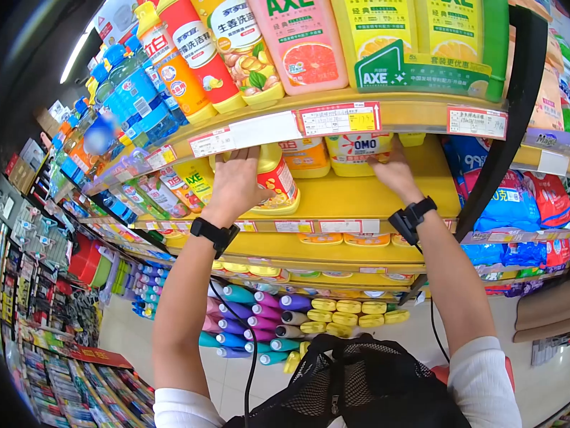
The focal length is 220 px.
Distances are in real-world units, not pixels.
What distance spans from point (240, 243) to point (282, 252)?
0.519ft

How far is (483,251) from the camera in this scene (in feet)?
1.578

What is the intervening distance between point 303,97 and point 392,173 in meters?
0.198

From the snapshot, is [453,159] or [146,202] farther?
[146,202]

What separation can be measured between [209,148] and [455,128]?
34.3 centimetres

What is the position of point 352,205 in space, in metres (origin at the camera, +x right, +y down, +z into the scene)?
(0.140, -0.017, 0.443)

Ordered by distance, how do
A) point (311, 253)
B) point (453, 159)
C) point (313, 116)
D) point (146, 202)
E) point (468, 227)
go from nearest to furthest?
point (313, 116)
point (468, 227)
point (453, 159)
point (146, 202)
point (311, 253)

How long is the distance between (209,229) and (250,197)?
8.6 cm

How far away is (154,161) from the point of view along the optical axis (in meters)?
0.374

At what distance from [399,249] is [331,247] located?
23.0 cm

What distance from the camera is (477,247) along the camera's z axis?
48.6 centimetres

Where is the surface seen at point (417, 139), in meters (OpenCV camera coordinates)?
(0.330, -0.193, 0.456)

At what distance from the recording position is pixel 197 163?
1.466 ft

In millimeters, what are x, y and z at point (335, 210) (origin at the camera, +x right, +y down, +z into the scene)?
(106, -9, 454)

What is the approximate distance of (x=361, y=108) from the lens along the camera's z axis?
217 mm

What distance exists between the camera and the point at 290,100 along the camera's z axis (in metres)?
0.253

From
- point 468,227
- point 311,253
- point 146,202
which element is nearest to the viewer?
point 468,227

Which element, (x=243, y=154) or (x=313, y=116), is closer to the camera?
(x=313, y=116)

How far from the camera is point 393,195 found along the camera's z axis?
410 mm

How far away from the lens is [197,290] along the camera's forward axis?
28.3 centimetres

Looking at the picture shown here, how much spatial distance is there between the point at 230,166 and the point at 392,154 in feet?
0.965

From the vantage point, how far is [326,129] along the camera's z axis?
0.248 metres
